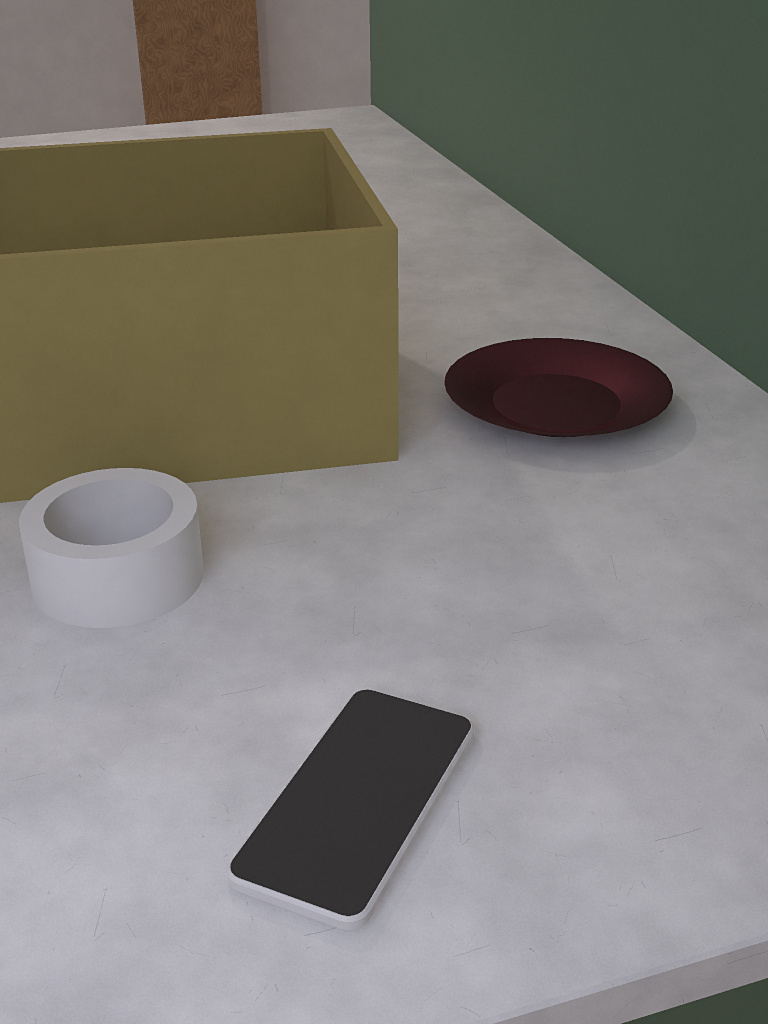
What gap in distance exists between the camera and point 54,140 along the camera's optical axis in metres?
1.639

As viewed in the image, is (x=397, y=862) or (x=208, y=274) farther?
(x=208, y=274)

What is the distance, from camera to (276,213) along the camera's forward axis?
1.039 meters

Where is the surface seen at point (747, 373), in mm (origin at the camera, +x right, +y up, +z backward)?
(292, 111, -1001)

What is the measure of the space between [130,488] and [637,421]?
0.367 m

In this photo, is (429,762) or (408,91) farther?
(408,91)

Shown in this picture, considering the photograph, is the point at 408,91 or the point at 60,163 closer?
the point at 60,163

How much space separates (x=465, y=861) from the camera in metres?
0.568

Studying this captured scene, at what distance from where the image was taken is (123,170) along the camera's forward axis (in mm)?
996

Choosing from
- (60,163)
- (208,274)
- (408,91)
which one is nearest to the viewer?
(208,274)

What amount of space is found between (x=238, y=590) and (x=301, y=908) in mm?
254

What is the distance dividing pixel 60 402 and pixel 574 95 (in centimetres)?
64.2

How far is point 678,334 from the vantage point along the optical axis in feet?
3.538

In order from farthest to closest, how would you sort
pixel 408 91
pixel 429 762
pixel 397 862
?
1. pixel 408 91
2. pixel 429 762
3. pixel 397 862

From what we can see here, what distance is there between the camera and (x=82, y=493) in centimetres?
77.1

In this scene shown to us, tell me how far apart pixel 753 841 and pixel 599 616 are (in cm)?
18.2

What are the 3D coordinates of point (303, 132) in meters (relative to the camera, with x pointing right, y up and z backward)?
(-0.065, 0.307, -1.009)

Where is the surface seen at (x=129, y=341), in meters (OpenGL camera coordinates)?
(-0.164, 0.110, -0.805)

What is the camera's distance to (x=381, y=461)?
888 mm

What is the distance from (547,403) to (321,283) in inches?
9.10

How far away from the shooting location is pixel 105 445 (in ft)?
2.752

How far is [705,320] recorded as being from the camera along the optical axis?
1.047 meters

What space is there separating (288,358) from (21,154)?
12.40 inches
